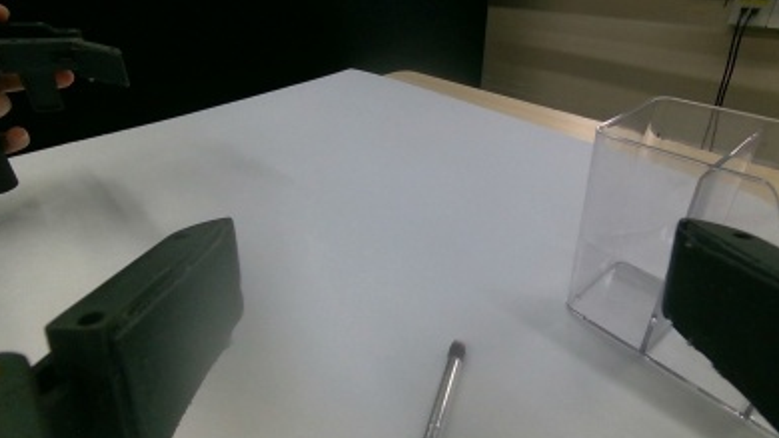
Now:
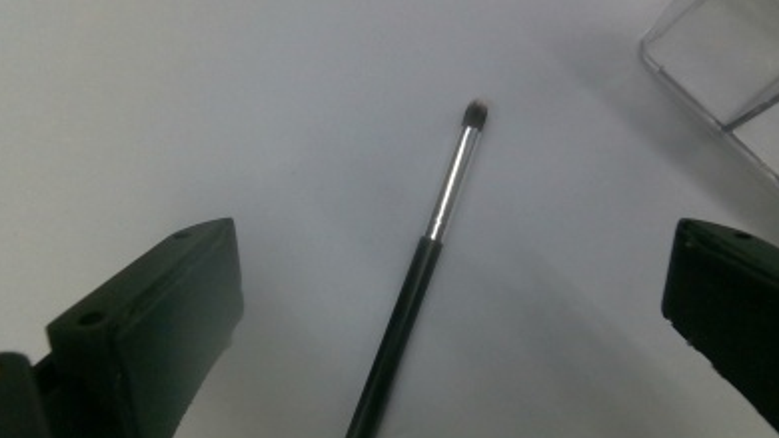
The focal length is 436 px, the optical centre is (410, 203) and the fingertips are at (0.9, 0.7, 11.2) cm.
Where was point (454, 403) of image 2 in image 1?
out of view
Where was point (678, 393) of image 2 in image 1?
out of view
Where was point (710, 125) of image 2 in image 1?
[630, 352]
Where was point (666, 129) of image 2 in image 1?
[599, 356]
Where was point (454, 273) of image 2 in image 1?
out of view
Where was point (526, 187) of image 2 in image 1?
[502, 400]
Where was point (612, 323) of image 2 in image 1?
out of view
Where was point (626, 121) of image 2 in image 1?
[568, 352]
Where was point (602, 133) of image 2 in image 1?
[553, 360]
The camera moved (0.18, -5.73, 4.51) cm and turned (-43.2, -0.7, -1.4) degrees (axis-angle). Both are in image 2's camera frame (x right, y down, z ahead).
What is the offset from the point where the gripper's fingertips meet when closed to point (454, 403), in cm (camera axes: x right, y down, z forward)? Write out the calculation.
In image 1: out of view, so can't triangulate
Depth ~ 12.9 cm
Right of the camera = (x - centre x) * depth / focal length = (454 - 410) * 12.9 / 436 = 1.3 cm
Down from the camera = (y - centre y) * depth / focal length = (403 - 203) * 12.9 / 436 = 5.9 cm
Offset = (right, down, depth) - fingertips = (1.3, 5.9, 12.9) - (0.9, 0.7, 11.2) = (0.4, 5.2, 1.7) cm
Is that point where the fingertips would close? no
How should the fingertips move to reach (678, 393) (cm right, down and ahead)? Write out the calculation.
In image 1: out of view, so can't triangulate
Depth ~ 12.7 cm
Right of the camera = (x - centre x) * depth / focal length = (678 - 410) * 12.7 / 436 = 7.8 cm
Down from the camera = (y - centre y) * depth / focal length = (393 - 203) * 12.7 / 436 = 5.5 cm
Offset = (right, down, depth) - fingertips = (7.8, 5.5, 12.7) - (0.9, 0.7, 11.2) = (6.9, 4.8, 1.5) cm
Is that point where the fingertips would close? no
